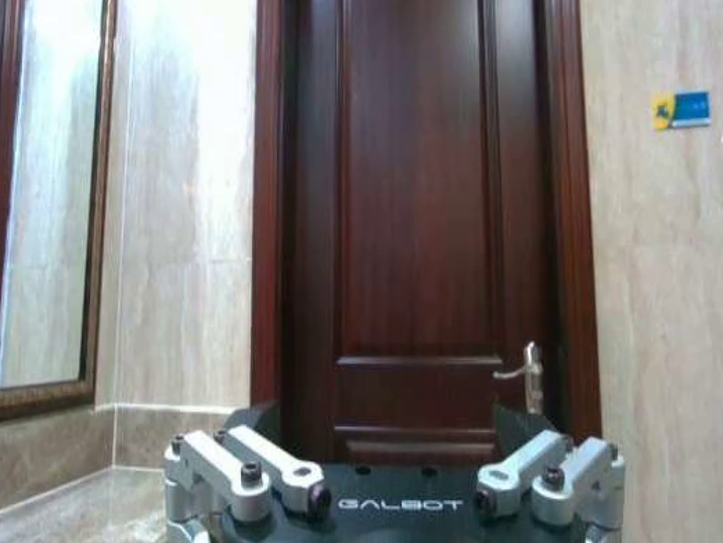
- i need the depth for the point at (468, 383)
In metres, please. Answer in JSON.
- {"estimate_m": 1.139}
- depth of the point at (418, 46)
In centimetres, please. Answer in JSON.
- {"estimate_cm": 123.3}
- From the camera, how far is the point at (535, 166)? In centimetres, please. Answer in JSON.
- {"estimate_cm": 115.9}
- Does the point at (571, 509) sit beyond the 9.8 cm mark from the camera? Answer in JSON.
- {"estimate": true}
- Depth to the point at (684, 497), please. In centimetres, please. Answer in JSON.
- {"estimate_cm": 95.0}
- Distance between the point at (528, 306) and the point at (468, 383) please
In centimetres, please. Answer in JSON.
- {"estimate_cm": 20.6}
